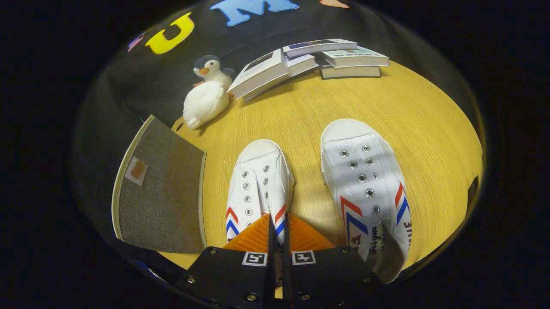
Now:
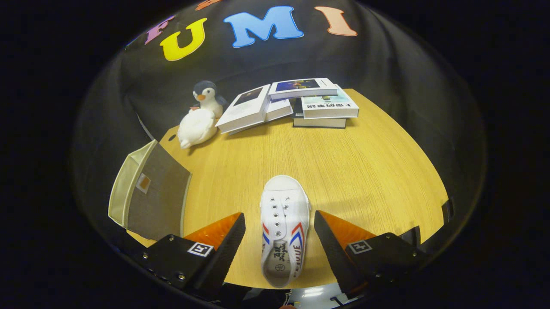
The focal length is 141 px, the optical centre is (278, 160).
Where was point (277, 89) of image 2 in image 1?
[292, 48]
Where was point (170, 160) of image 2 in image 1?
[174, 137]
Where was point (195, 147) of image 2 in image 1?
[206, 126]
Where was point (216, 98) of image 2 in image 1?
[222, 70]
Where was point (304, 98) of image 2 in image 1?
[326, 52]
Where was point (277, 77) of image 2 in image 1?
[284, 43]
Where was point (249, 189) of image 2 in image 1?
[293, 152]
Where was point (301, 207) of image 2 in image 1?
[392, 160]
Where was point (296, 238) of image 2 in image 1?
[405, 210]
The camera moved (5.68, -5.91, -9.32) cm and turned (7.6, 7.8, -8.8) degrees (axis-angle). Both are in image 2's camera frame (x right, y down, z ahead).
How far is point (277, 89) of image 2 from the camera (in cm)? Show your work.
In image 1: (292, 48)
Lens distortion: too large to triangulate
Estimated depth: about 46.0 cm
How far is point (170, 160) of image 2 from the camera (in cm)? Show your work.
In image 1: (174, 137)
Lens distortion: too large to triangulate
Estimated depth: about 29.6 cm
